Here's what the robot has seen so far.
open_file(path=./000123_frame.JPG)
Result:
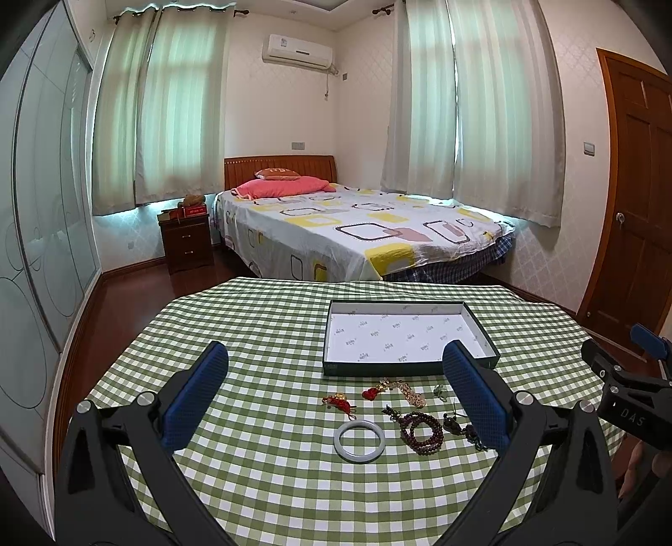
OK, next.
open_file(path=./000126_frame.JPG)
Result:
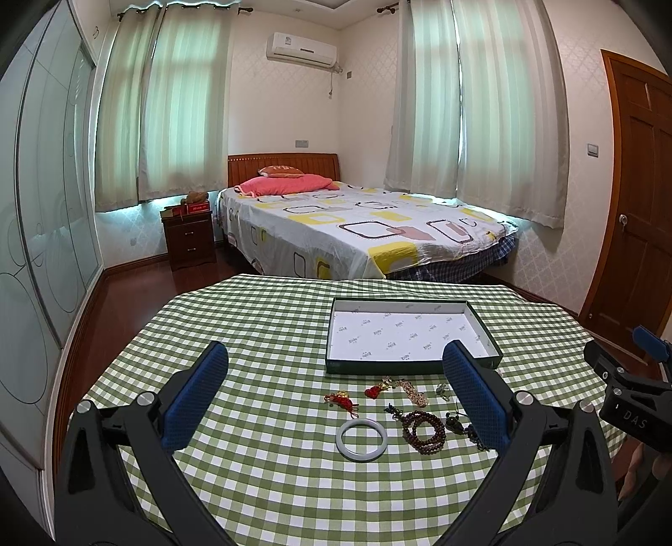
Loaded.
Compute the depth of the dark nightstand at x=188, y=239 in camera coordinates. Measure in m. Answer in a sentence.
The distance between the lens and the dark nightstand at x=188, y=239 is 1.99 m.
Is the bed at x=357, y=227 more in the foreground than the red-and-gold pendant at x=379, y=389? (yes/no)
no
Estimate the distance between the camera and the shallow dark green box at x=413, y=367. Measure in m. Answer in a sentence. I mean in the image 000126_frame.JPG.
Seen from the camera, the shallow dark green box at x=413, y=367 lies at a depth of 0.40 m.
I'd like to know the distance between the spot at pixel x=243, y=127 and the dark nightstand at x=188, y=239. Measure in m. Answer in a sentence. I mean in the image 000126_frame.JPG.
The real-world distance between the spot at pixel x=243, y=127 and the dark nightstand at x=188, y=239 is approximately 1.30 m.
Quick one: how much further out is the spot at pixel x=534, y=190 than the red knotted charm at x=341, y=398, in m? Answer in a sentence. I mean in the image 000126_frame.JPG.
The camera's distance to the spot at pixel x=534, y=190 is greater than its distance to the red knotted charm at x=341, y=398 by 0.96 m.
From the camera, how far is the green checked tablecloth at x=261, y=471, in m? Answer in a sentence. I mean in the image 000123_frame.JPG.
The distance from the camera to the green checked tablecloth at x=261, y=471 comes out to 0.25 m.
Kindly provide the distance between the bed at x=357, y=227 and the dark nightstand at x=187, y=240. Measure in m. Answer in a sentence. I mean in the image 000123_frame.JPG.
The vector from the bed at x=357, y=227 to the dark nightstand at x=187, y=240 has a length of 1.65 m.
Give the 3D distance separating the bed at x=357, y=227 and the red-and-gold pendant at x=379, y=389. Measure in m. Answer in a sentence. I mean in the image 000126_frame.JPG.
A straight line from the bed at x=357, y=227 to the red-and-gold pendant at x=379, y=389 would be 0.78 m long.
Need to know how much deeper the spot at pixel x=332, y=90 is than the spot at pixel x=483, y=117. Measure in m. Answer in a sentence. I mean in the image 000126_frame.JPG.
The difference in camera distance, the spot at pixel x=332, y=90 minus the spot at pixel x=483, y=117, is 1.21 m.
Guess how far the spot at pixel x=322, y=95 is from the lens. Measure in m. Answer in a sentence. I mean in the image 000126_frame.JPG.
The range from the camera to the spot at pixel x=322, y=95 is 2.65 m.
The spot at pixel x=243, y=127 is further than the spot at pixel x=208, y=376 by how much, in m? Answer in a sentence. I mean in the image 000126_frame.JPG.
The distance from the camera to the spot at pixel x=243, y=127 exceeds that to the spot at pixel x=208, y=376 by 2.20 m.
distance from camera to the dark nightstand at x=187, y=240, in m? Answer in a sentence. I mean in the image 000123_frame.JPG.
In camera coordinates, the dark nightstand at x=187, y=240 has a depth of 1.99 m.
